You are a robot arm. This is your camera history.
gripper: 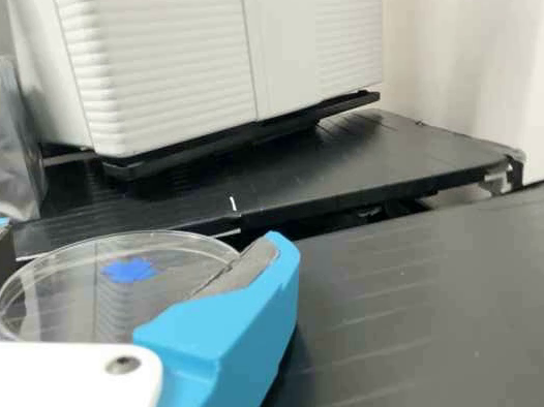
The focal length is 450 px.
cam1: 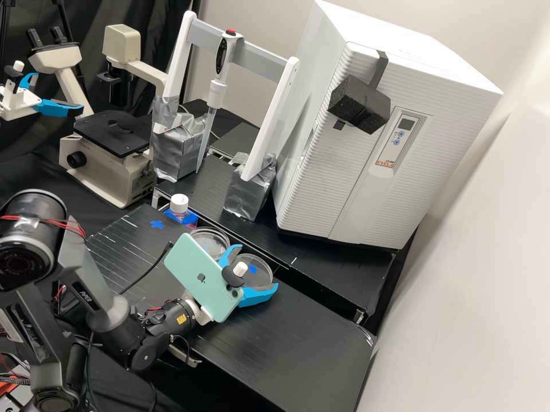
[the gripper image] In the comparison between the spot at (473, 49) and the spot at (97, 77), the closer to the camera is the spot at (97, 77).
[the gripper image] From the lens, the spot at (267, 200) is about 308 mm away.
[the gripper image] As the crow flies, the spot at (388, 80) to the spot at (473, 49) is 134 mm.
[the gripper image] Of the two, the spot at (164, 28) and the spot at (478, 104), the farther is the spot at (478, 104).
